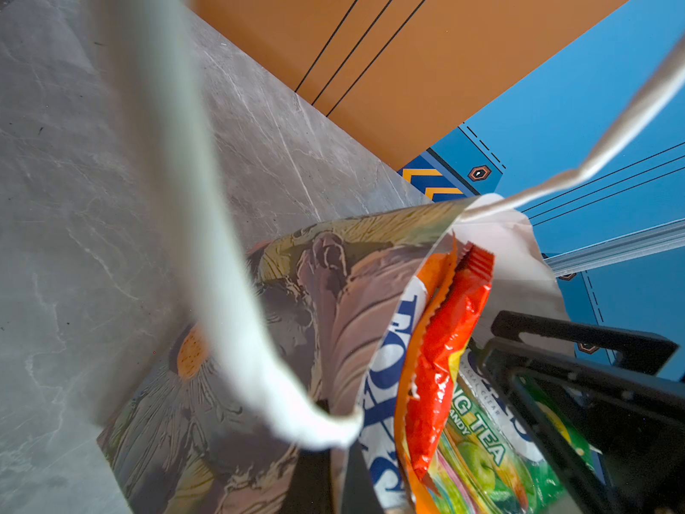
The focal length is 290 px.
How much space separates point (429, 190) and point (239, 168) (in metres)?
0.489

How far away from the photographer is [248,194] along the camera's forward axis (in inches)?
14.98

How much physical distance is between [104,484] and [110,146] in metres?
0.291

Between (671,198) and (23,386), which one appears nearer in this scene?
(23,386)

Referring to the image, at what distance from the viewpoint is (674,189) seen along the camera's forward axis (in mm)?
662

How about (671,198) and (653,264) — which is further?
(653,264)

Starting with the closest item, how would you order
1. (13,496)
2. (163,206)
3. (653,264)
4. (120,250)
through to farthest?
1. (13,496)
2. (120,250)
3. (163,206)
4. (653,264)

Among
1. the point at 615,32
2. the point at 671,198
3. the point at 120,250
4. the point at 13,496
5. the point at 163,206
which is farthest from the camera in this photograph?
the point at 671,198

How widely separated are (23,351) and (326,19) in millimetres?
512

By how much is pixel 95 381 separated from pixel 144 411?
84 millimetres

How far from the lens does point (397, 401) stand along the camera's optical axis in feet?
0.344

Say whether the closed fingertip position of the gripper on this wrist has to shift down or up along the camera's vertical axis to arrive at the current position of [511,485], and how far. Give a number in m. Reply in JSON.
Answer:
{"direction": "down", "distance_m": 0.060}

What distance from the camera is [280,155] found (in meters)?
0.441

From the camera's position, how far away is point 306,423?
76 mm

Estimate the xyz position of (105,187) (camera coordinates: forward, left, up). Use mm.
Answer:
(278, 237, 65)

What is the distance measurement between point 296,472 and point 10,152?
356 mm

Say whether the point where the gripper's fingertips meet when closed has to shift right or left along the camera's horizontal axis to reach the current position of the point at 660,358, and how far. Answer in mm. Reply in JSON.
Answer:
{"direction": "right", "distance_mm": 164}

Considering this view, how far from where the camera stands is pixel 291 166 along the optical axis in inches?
17.63

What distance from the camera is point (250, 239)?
0.362 metres

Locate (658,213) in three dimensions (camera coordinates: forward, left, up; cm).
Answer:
(72.6, -76.7, 9.9)

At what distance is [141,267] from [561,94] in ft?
2.214

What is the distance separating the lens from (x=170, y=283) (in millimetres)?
290

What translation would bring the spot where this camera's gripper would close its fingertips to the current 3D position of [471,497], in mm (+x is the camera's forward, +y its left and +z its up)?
(50, -67, -62)

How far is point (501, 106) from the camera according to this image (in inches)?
20.89

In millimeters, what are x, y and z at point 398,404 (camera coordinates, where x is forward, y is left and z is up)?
(104, -20, -49)

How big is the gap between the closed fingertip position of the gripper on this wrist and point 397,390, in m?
0.026

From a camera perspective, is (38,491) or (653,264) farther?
(653,264)
